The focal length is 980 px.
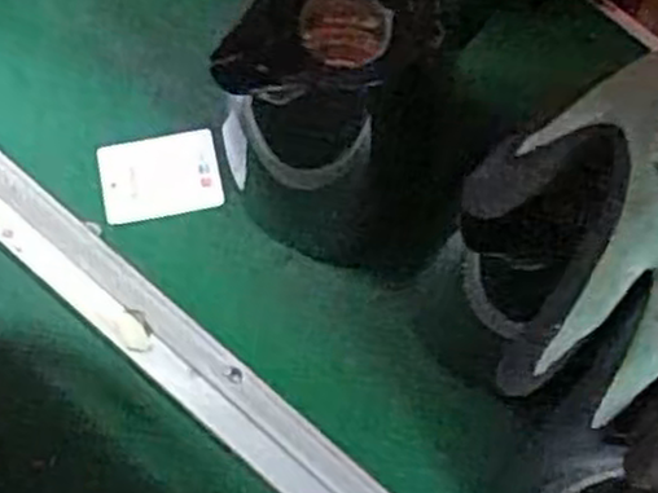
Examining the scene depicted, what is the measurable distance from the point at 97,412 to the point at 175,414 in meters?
0.043

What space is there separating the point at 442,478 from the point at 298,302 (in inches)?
5.19

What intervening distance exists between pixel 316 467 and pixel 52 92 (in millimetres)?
279

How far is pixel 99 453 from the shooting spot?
54.3cm

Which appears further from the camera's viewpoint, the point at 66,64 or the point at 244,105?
the point at 66,64

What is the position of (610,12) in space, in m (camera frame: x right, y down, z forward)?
(0.167, -0.139, 0.574)

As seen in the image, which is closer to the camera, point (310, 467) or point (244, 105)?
point (244, 105)

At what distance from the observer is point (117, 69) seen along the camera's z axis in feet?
2.017

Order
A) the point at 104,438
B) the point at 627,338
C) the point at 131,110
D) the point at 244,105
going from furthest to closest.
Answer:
the point at 131,110 > the point at 104,438 > the point at 244,105 > the point at 627,338

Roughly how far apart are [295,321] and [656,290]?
0.878 feet

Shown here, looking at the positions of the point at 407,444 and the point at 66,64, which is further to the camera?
the point at 66,64

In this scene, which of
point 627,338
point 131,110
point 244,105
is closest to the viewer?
point 627,338

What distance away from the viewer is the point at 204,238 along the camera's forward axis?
584 mm

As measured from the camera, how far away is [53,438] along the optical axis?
0.539 m

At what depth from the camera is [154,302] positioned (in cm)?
57.2

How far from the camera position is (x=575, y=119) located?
1.231ft

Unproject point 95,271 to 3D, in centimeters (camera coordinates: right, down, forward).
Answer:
(-13.6, 1.4, 57.4)

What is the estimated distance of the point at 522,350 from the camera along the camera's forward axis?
1.268 ft

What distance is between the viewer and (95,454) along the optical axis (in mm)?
542

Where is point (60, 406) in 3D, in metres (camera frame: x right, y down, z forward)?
(-0.149, 0.089, 0.547)

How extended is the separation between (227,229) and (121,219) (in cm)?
6.2

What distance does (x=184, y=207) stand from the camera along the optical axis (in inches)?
23.13
